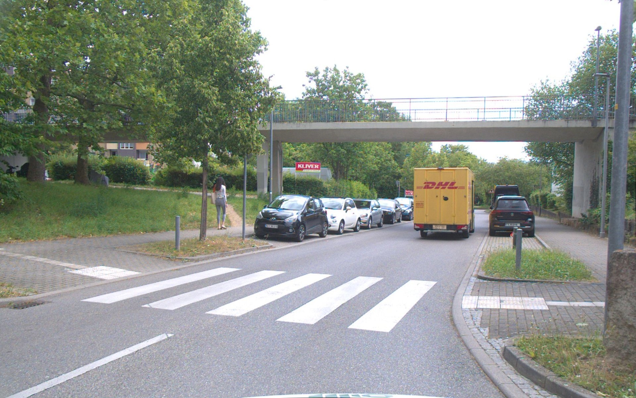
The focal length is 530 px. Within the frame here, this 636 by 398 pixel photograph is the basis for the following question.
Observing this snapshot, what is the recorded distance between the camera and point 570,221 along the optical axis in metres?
31.3

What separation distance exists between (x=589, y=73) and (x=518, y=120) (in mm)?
11025

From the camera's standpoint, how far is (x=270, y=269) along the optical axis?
1102cm

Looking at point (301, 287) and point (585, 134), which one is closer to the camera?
point (301, 287)

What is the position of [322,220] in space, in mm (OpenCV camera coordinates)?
(-32, 867, 19570)

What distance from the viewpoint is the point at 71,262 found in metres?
10.0

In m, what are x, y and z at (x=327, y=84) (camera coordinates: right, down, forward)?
(0.31, -8.71, 43.91)

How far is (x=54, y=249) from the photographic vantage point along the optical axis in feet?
37.2

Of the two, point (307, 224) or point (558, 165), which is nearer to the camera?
point (307, 224)

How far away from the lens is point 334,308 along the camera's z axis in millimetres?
7087

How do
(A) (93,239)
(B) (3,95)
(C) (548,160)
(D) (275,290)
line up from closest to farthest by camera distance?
(D) (275,290) → (A) (93,239) → (B) (3,95) → (C) (548,160)

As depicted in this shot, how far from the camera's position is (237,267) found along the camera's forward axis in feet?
37.3

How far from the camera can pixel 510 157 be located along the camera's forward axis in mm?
69501

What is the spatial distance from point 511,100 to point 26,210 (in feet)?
75.6

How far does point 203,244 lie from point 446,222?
33.6 ft

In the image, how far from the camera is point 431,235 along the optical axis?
2311cm

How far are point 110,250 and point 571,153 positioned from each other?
33181 mm

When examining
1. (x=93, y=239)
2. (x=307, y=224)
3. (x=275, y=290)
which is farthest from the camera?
(x=307, y=224)

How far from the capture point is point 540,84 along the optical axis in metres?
37.7

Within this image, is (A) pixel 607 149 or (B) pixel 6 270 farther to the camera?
(A) pixel 607 149

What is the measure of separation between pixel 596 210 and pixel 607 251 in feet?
37.7

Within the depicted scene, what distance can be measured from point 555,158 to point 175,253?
33.0 m

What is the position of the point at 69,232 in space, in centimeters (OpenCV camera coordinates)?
(-655, 89, 1379)
